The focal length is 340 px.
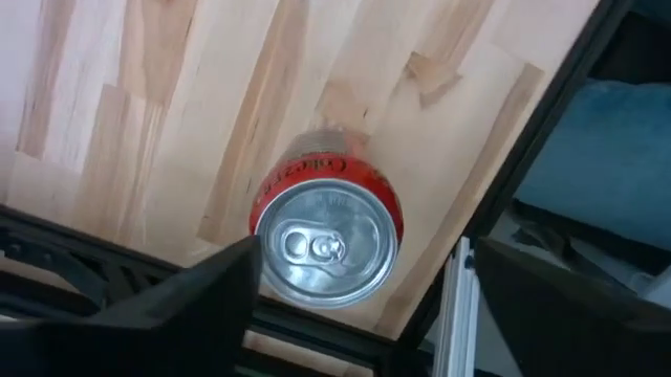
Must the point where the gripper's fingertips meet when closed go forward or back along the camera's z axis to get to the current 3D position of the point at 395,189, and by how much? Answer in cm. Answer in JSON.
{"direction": "forward", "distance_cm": 14.0}

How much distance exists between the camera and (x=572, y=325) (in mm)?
67

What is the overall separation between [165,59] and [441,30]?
0.584ft

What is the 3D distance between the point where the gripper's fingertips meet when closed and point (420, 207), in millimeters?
155

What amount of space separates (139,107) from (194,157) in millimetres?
47

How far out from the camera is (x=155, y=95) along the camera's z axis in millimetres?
221

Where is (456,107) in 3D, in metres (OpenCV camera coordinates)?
(0.081, -0.058, 0.233)

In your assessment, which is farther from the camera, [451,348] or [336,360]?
[336,360]

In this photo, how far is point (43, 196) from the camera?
9.38 inches

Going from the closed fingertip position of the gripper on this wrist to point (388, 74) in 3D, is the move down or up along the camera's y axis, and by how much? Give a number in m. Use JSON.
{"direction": "up", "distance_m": 0.096}

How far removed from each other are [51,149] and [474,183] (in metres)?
0.298

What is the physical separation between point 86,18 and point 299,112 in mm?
140

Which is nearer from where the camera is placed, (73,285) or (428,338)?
(73,285)

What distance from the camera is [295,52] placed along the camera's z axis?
0.217 m

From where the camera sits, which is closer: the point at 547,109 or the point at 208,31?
the point at 208,31

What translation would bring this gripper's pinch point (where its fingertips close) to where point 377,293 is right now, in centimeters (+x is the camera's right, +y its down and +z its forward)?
(2.2, 6.5, 16.9)

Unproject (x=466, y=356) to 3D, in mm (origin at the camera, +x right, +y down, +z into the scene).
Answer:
(86, 111, 226)

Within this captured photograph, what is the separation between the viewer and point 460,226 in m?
0.262

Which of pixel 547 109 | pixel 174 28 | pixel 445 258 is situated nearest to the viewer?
pixel 174 28

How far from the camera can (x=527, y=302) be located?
0.080 metres

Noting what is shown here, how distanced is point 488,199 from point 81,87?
0.291 m

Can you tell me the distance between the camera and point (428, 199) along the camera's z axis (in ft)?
0.832

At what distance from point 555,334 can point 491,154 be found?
0.193 metres

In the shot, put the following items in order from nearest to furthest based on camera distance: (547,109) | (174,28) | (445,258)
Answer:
(174,28) < (547,109) < (445,258)

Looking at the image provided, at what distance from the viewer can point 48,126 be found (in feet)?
0.733

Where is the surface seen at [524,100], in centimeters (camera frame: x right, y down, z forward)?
(12.9, -6.4, 23.4)

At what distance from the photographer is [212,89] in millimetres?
222
